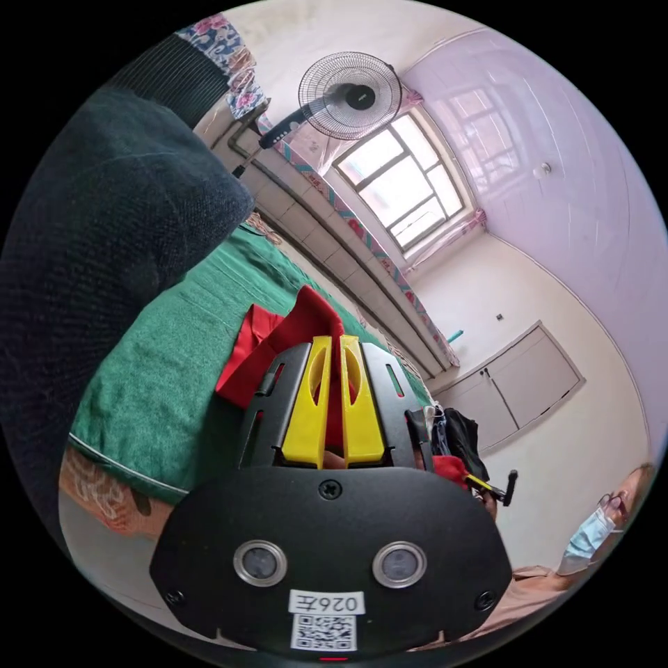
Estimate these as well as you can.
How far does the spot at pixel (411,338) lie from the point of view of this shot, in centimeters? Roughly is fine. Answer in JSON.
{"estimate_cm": 303}

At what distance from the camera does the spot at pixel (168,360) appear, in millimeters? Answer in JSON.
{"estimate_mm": 281}

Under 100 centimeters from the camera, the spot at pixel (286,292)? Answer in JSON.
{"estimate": true}

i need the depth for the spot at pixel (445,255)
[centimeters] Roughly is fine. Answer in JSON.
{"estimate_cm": 483}

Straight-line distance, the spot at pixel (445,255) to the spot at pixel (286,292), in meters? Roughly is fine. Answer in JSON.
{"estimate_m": 5.70}

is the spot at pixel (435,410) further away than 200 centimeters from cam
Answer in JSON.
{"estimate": false}

